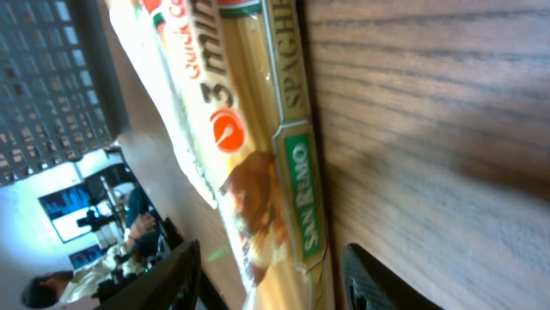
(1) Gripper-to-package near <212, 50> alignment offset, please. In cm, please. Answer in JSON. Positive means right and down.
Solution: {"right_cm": -2.4, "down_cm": -6.3}
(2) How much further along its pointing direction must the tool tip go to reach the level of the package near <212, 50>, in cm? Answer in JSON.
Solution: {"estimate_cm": 4.4}
